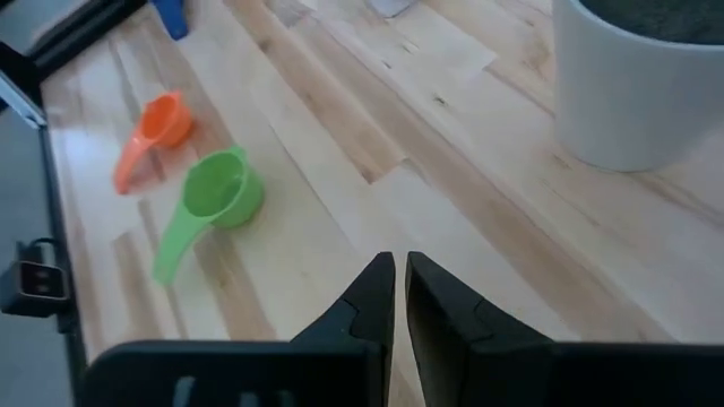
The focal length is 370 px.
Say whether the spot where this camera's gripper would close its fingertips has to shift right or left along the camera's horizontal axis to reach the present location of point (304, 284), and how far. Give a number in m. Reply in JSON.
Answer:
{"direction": "left", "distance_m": 0.063}

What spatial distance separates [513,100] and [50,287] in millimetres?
490

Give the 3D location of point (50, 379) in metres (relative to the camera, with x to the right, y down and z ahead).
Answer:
(-0.310, 0.171, 0.358)

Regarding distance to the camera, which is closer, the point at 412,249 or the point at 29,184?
the point at 412,249

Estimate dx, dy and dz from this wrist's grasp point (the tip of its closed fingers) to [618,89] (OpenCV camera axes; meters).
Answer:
(0.125, -0.080, 0.087)

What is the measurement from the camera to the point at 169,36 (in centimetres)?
55.8

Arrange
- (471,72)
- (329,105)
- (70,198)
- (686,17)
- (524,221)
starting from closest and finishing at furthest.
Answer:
1. (686,17)
2. (524,221)
3. (471,72)
4. (329,105)
5. (70,198)

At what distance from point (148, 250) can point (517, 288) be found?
36.3 cm

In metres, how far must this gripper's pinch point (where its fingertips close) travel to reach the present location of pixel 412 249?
0.193

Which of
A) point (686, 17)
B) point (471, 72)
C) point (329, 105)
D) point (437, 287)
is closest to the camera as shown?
point (437, 287)

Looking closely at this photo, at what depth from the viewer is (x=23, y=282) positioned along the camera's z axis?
1.162 feet

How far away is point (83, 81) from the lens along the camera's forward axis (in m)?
0.583

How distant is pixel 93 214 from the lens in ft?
1.449

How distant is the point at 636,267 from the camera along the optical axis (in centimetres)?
24.5

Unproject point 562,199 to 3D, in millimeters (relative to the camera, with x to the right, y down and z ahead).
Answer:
(149, -4, 279)

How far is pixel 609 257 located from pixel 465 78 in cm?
20.1

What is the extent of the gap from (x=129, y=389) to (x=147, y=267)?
0.404 m

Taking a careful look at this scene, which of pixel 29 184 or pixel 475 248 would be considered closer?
pixel 475 248

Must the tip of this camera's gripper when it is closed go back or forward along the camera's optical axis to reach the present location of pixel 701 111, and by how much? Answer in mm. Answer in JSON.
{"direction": "forward", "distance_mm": 82}

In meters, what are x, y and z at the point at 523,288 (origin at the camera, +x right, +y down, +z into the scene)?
(0.111, 0.060, 0.261)

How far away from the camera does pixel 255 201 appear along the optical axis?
1.164 feet

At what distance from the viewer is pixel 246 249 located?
351 millimetres

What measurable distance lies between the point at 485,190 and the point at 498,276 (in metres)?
0.072

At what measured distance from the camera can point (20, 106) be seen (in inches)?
22.17

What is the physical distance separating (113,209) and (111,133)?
0.431 ft

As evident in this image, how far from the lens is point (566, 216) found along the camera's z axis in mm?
273

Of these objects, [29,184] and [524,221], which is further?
[29,184]
